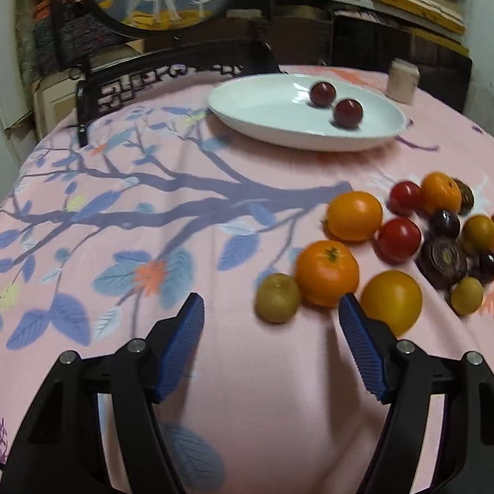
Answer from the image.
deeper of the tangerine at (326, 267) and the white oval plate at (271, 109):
the white oval plate
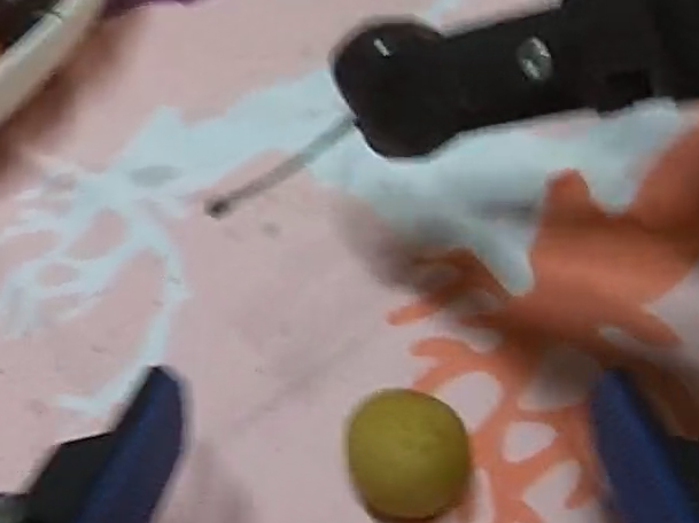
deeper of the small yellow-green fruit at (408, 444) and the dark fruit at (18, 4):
the dark fruit
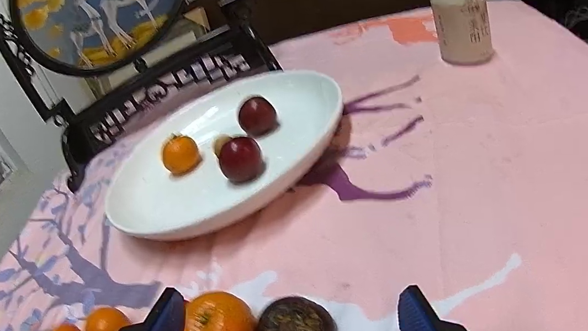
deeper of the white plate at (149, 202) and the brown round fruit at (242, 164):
the white plate
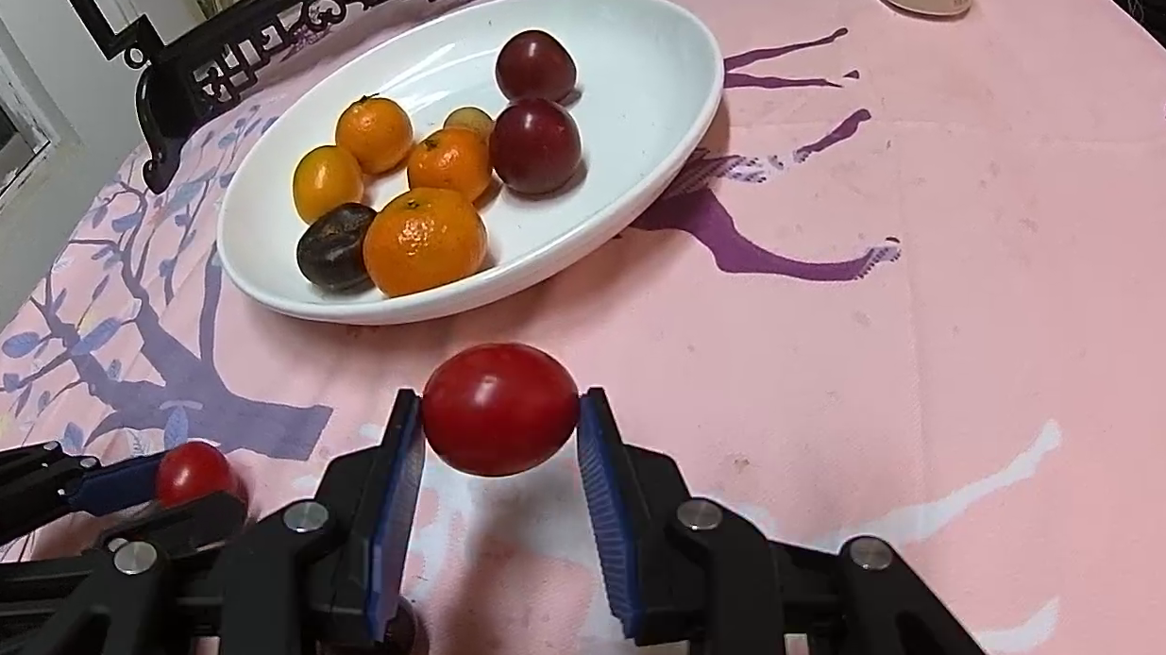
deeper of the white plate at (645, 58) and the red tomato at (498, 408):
the white plate
